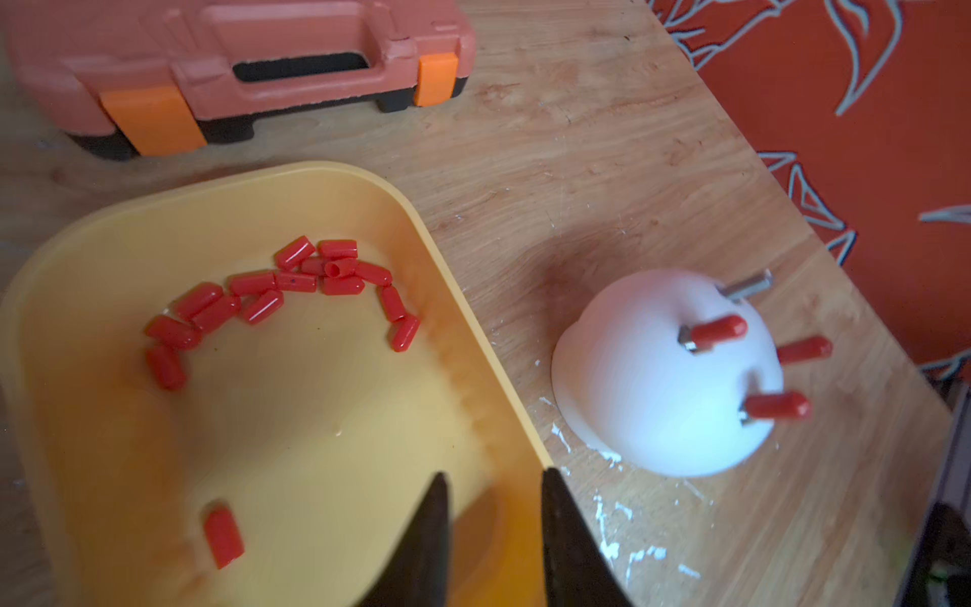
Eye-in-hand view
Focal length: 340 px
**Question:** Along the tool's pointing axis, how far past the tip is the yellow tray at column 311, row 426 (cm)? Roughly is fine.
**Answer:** about 8cm

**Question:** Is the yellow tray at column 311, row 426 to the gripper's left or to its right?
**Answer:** left

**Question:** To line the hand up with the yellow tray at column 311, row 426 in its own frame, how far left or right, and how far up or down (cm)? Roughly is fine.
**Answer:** 10cm left, then 6cm down

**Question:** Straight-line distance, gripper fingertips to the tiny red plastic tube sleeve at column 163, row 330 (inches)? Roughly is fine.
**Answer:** about 8in

